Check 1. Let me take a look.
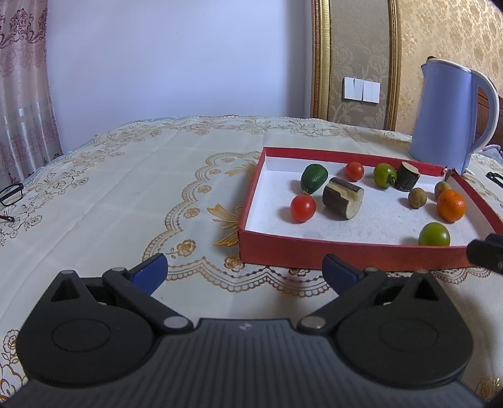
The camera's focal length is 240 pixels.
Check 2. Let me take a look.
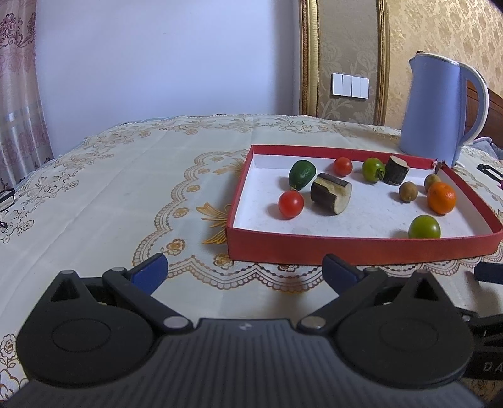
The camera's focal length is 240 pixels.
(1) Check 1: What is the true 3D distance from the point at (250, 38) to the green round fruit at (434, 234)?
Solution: Looks like 92.6 cm.
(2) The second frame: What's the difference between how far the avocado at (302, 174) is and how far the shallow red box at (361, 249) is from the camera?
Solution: 10.4 cm behind.
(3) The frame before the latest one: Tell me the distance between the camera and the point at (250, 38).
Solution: The point at (250, 38) sits about 78.2 cm away.
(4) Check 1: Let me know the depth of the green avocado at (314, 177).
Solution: It's 26.5 cm away.
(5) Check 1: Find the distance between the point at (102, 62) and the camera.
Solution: Somewhere near 77.0 cm.
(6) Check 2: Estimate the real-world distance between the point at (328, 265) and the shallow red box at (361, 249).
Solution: About 6.0 cm apart.
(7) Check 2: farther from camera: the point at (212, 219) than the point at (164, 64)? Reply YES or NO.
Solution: NO.
